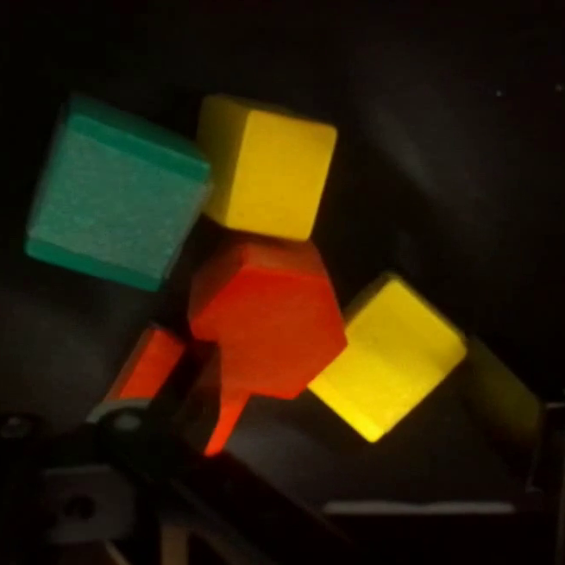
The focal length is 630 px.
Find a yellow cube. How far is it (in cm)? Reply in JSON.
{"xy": [281, 172], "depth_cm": 14.3}
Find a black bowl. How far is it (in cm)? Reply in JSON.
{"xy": [558, 199], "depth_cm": 14.7}
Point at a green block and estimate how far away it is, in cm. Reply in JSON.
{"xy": [115, 206], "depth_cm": 13.4}
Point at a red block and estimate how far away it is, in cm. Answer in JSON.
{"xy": [274, 323], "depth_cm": 15.0}
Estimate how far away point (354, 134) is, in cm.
16.2
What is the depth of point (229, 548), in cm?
8.1
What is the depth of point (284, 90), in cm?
15.7
